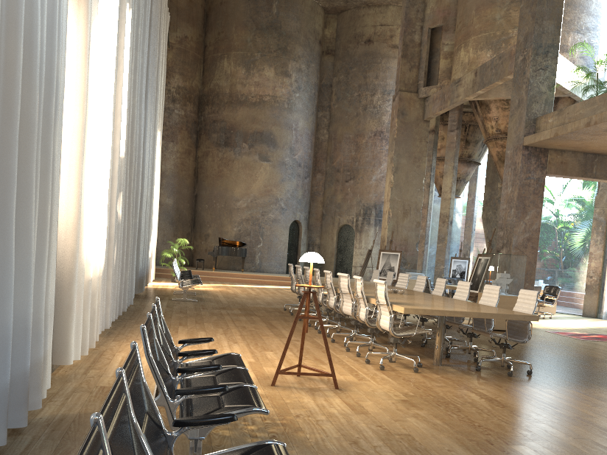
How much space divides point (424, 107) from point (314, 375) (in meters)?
16.2

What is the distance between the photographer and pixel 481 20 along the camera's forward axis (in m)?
18.1

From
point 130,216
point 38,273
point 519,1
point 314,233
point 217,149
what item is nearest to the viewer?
point 38,273

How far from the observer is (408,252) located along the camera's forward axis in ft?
68.0

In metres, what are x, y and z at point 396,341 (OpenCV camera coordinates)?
(1.10, 1.34, 7.52)

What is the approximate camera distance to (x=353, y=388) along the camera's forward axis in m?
6.14

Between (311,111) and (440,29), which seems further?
(311,111)

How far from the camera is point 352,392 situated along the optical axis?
233 inches

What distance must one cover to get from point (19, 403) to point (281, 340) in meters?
5.52

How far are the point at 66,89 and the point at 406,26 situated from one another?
16.7 m

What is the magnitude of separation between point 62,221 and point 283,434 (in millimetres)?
2920

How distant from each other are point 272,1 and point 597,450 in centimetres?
2471

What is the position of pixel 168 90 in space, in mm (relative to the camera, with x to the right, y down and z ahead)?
(-5300, -5324, 26194)

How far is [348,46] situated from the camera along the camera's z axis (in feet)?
93.2

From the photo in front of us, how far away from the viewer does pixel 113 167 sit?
848cm

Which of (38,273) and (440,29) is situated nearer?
(38,273)

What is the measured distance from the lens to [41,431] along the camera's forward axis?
4025 mm

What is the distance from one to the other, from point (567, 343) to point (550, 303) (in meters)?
5.90

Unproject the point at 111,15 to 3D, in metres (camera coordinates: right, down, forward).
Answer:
(-2.11, -2.30, 7.43)

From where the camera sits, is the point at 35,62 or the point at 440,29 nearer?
the point at 35,62

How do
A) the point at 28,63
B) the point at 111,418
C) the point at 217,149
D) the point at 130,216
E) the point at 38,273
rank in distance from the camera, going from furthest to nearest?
1. the point at 217,149
2. the point at 130,216
3. the point at 38,273
4. the point at 28,63
5. the point at 111,418

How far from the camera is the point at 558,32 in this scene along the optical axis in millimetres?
14147

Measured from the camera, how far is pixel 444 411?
5423 millimetres
